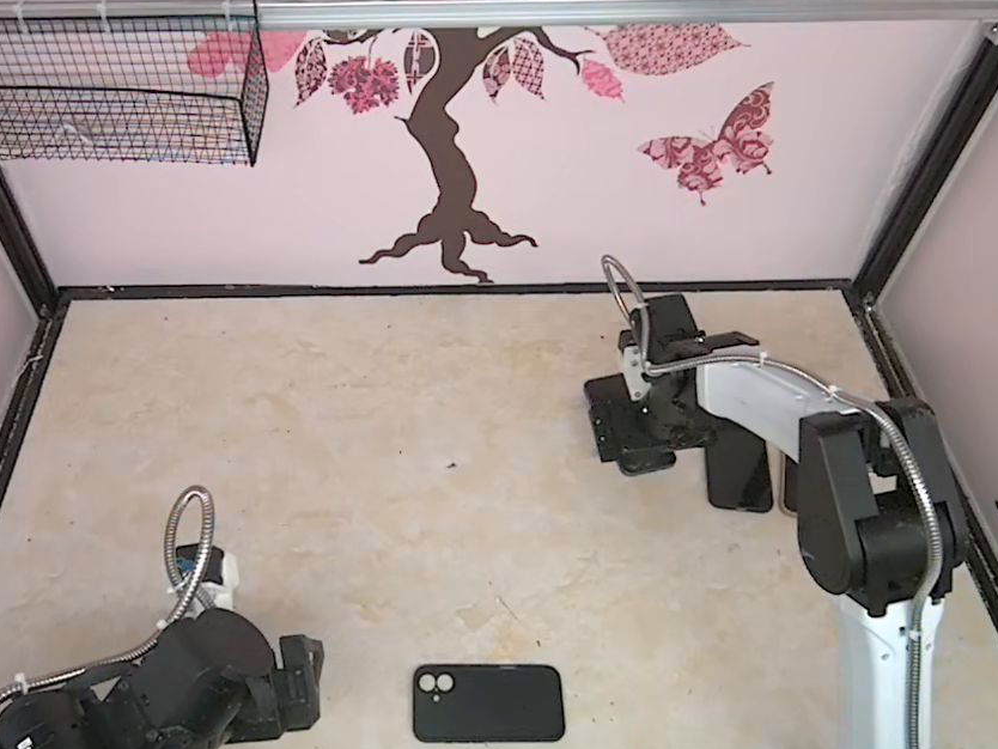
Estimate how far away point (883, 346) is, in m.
1.236
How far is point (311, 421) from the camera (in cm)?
109.2
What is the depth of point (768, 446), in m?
1.058
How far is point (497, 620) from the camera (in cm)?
92.6
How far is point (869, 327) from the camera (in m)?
1.245
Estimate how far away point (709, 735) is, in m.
0.850
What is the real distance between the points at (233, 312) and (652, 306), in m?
0.598
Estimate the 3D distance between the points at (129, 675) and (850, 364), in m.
1.004
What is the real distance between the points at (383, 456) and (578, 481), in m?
0.237
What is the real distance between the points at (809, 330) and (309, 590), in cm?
76.0
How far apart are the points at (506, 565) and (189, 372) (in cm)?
49.0
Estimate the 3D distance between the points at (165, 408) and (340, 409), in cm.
22.2
